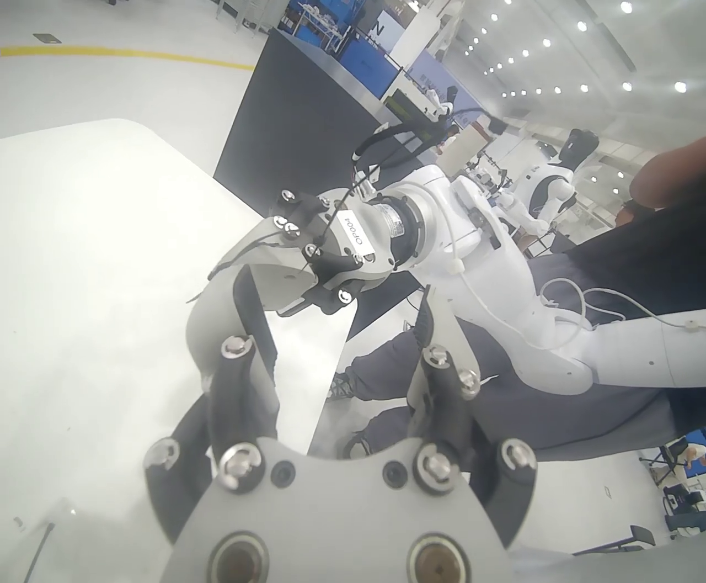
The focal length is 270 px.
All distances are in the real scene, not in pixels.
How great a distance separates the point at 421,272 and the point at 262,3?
558.5cm

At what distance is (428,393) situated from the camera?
8.1 centimetres

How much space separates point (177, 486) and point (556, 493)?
292.1 cm

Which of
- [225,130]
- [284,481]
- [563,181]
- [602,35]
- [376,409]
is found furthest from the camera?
[602,35]

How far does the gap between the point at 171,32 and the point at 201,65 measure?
60.3 cm

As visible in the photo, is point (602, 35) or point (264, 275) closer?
point (264, 275)

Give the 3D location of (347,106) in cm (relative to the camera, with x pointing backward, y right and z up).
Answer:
(-61.7, 0.9, 44.2)

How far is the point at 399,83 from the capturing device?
14.284 feet

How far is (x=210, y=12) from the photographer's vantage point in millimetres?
3444

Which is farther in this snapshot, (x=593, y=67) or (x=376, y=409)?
(x=593, y=67)

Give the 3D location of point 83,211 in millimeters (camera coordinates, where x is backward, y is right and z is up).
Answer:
(-334, -352, 108)

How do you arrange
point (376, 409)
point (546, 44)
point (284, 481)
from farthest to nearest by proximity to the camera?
point (546, 44), point (376, 409), point (284, 481)

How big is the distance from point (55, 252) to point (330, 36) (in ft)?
19.54

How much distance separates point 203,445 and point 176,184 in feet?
1.73

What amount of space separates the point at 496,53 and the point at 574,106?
6.311 feet

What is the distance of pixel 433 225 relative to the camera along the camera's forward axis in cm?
23.0

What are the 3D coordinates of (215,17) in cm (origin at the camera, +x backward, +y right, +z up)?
(-346.8, -183.7, 394.1)

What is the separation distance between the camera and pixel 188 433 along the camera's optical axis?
6.8 centimetres

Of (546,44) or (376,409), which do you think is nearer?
(376,409)

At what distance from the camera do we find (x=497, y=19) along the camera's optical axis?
4671mm

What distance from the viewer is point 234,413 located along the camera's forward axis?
0.227 ft

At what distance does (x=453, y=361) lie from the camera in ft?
0.30

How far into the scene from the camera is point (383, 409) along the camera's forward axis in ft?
4.25
